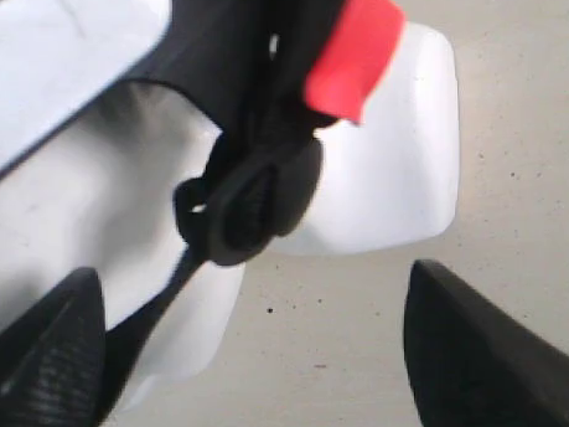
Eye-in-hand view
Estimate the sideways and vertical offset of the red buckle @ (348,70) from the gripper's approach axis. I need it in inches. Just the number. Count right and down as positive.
(0.7, -1.7)

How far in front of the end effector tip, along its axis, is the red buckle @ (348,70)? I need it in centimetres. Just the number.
1.4

